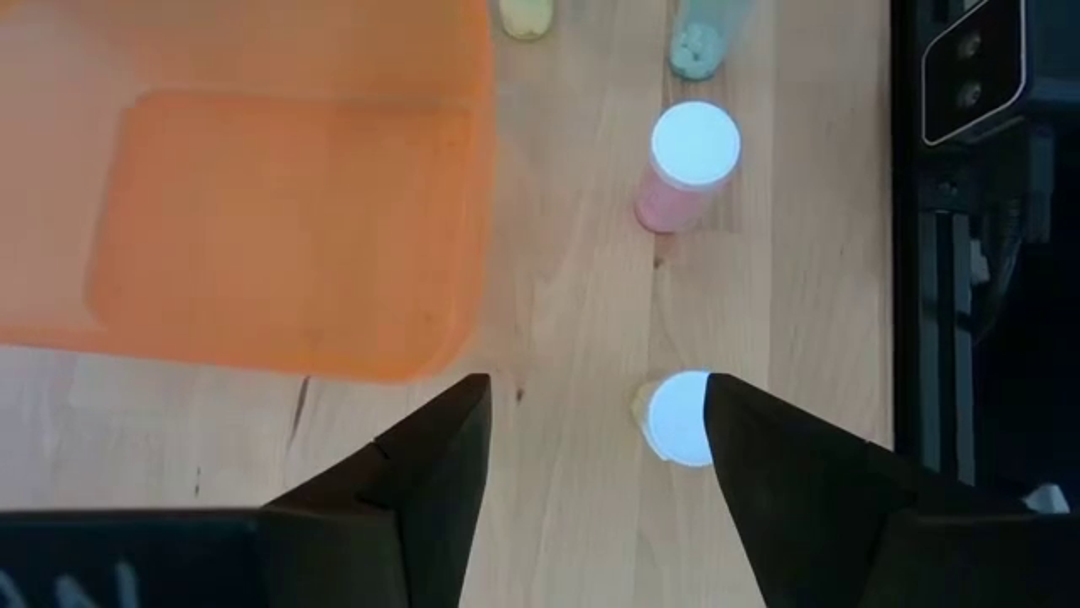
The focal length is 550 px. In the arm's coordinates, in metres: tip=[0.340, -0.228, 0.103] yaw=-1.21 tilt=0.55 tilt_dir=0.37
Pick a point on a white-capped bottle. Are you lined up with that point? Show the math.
White-capped bottle: pixel (679, 416)
Spot straight below the gripper: (572, 414)
Error right in the picture ≈ 0.027 m
Error up in the picture ≈ -0.002 m
Picture right, in the arm's axes = (cos(yaw), sin(yaw)) = (cos(-1.21), sin(-1.21)) = (0.353, -0.936)
Picture up, in the arm's axes = (-sin(yaw), cos(yaw)) = (0.936, 0.353)
Move = error right · picture right + error up · picture up = 0.027 · (0.353, -0.936) + (-0.002) · (0.936, 0.353) = (0.008, -0.026) m
New position = tip + move = (0.340, -0.228) + (0.008, -0.026) = (0.348, -0.254) m
Length of the move = √(0.008² + (-0.026)²) = 0.027 m
Lined up (within 0.02 m)? 0.027 ≥ 0.02, so no
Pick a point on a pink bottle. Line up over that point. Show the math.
Pink bottle: pixel (692, 161)
Spot straight below the gripper: (572, 414)
Error right in the picture ≈ 0.034 m
Error up in the picture ≈ 0.074 m
Picture right, in the arm's axes = (cos(yaw), sin(yaw)) = (cos(-1.21), sin(-1.21)) = (0.353, -0.936)
Picture up, in the arm's axes = (-sin(yaw), cos(yaw)) = (0.936, 0.353)
Move = error right · picture right + error up · picture up = 0.034 · (0.353, -0.936) + 0.074 · (0.936, 0.353) = (0.081, -0.006) m
New position = tip + move = (0.340, -0.228) + (0.081, -0.006) = (0.421, -0.234) m
Length of the move = √(0.081² + (-0.006)²) = 0.081 m
Lined up before the move (within 0.02 m)? 0.081 ≥ 0.02, so no
